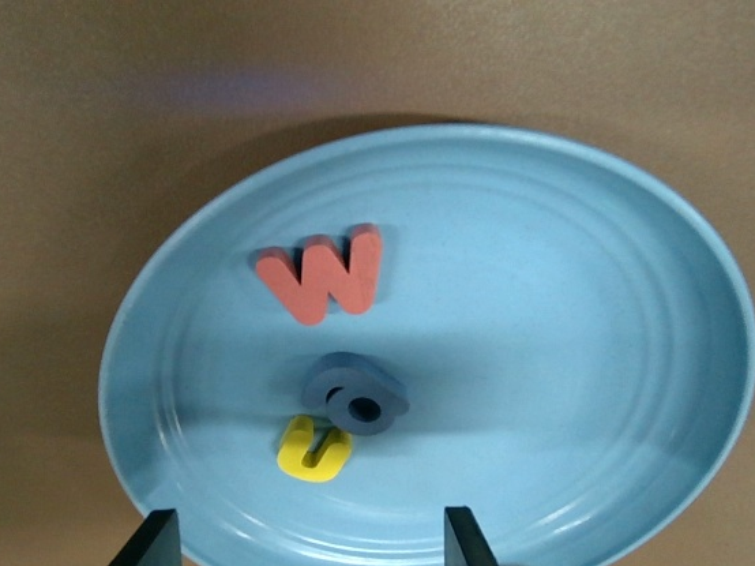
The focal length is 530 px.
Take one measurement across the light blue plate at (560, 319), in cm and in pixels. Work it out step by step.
Real size ≈ 18.5 cm
Edges: (108, 451), (746, 285)
Apparent size = sqrt((746 - 108)^2 + (451 - 285)^2) = 659 px
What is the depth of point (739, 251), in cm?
15.7
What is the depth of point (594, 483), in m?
0.198
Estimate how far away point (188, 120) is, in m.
0.135
